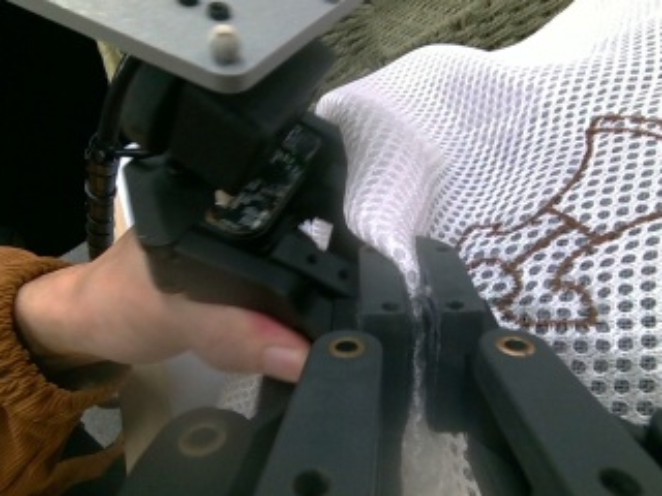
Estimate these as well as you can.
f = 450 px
Distance, the surface at <296, 21> to the surface at <224, 191>, in meters? No need to be exact. Leave out the unit.
0.05
What's the depth of the surface at <255, 308> in this frame, in meters? No need to be exact. Leave out the unit.
0.14
What's the depth to the surface at <296, 21>, in meters? No need to be exact. Leave out the unit.
0.11
How far is the surface at <224, 191> from me, looking through this camera, in meters? No need to be exact. Leave out the unit.
0.13
Work out how far the surface at <632, 228> is from the surface at <195, 189>. Measure in meters. No need to be exact. Leave out the unit.
0.12
depth of the surface at <493, 98>
Measure in meters. No need to be exact. Leave out the unit.
0.19
How far away from the viewer does the surface at <203, 201> sit, in meters? No need to be exact. Leave out the unit.
0.13
Not the pixel distance, the real one: how far is the surface at <255, 308> from the surface at <493, 98>, in meters? No need to be exact. Leave out the unit.
0.13
